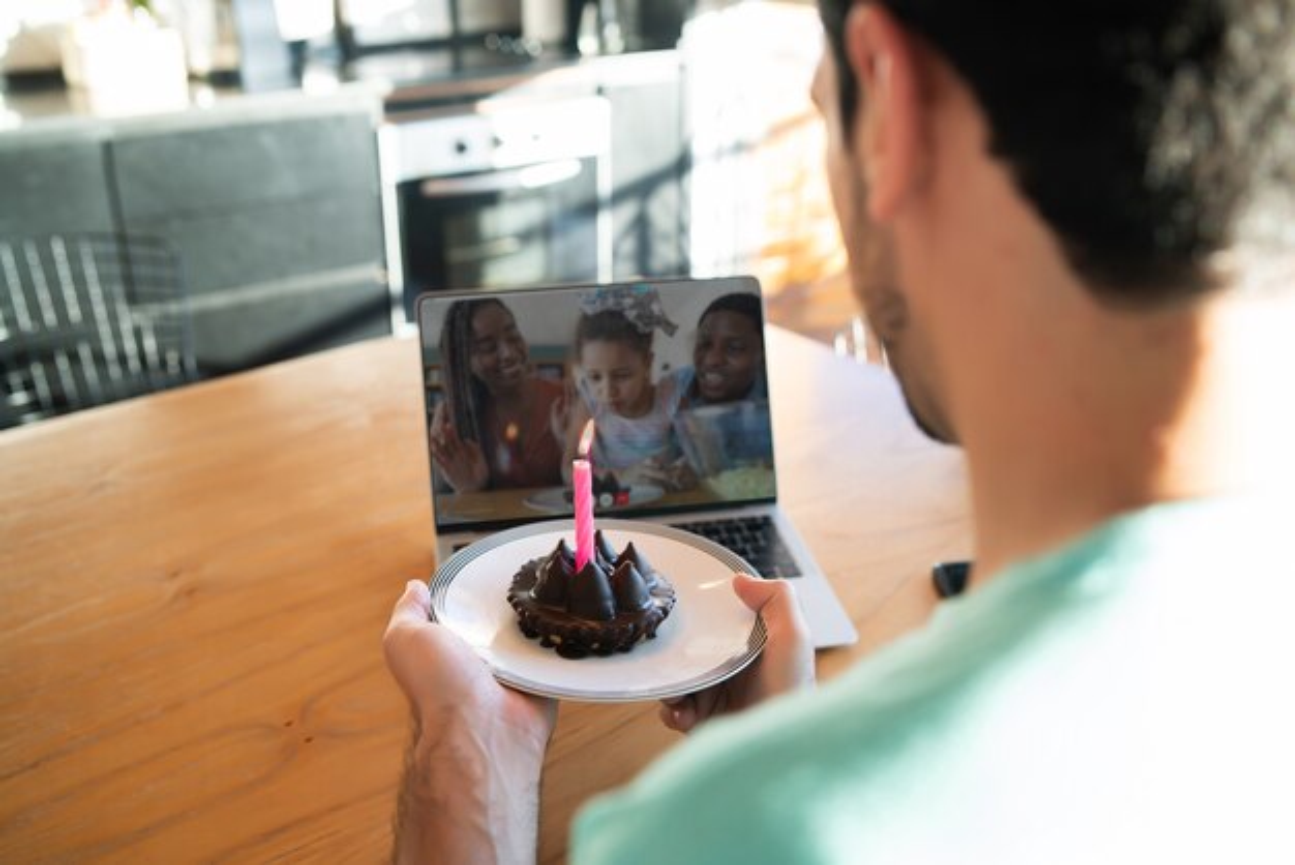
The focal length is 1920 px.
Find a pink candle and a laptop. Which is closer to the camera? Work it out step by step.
Pink candle: at (584, 499), depth ~ 118.4 cm
Laptop: at (685, 410), depth ~ 142.5 cm
Compare the depths: 118.4 < 142.5
Closer: pink candle
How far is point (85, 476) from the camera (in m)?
1.52
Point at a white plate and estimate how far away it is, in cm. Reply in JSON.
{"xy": [613, 677], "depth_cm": 115.1}
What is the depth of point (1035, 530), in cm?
86.6
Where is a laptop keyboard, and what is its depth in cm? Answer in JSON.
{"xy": [749, 543], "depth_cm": 140.3}
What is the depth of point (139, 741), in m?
1.21
